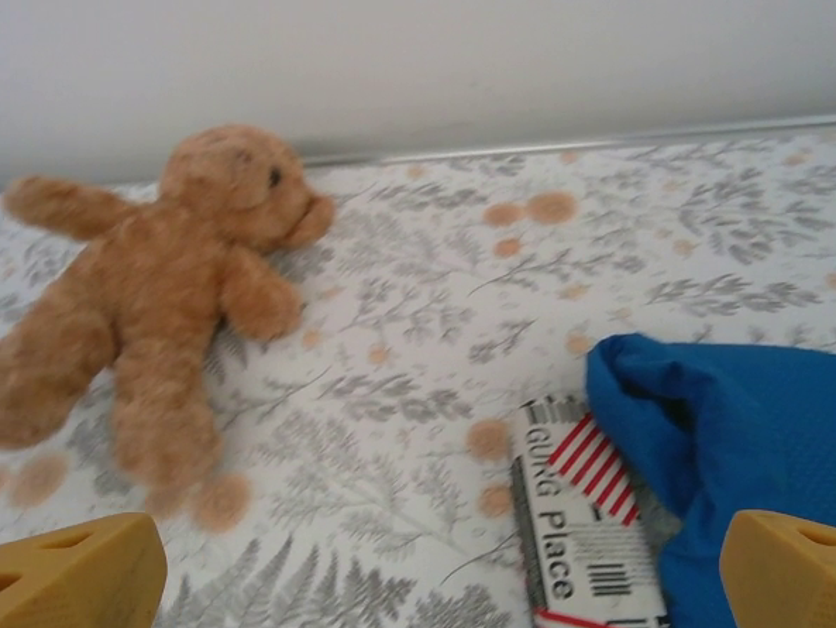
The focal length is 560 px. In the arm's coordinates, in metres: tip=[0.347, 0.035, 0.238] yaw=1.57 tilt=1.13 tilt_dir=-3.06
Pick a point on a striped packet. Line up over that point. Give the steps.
Striped packet: pixel (587, 552)
Spot straight below the gripper: below the picture
Error right in the picture ≈ 0.037 m
Error up in the picture ≈ 0.052 m
Picture right, in the arm's axes = (cos(yaw), sin(yaw)) = (cos(1.57), sin(1.57)) = (0.001, 1.000)
Picture up, in the arm's axes = (-sin(yaw), cos(yaw)) = (-1.000, 0.001)
Move = error right · picture right + error up · picture up = 0.037 · (0.001, 1.000) + 0.052 · (-1.000, 0.001) = (-0.052, 0.037) m
Goal = tip + move = (0.347, 0.035) + (-0.052, 0.037) = (0.295, 0.072) m
Length of the move = √((-0.052)² + 0.037²) = 0.064 m
Lined up already (within 0.02 m)? 0.064 ≥ 0.02, so no
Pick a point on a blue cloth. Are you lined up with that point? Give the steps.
Blue cloth: pixel (749, 425)
Spot straight below the gripper: below the picture
Error right in the picture ≈ 0.121 m
Error up in the picture ≈ 0.100 m
Picture right, in the arm's axes = (cos(yaw), sin(yaw)) = (cos(1.57), sin(1.57)) = (0.001, 1.000)
Picture up, in the arm's axes = (-sin(yaw), cos(yaw)) = (-1.000, 0.001)
Move = error right · picture right + error up · picture up = 0.121 · (0.001, 1.000) + 0.100 · (-1.000, 0.001) = (-0.100, 0.121) m
Goal = tip + move = (0.347, 0.035) + (-0.100, 0.121) = (0.247, 0.156) m
Length of the move = √((-0.100)² + 0.121²) = 0.157 m
Lined up (within 0.02 m)? 0.157 ≥ 0.02, so no
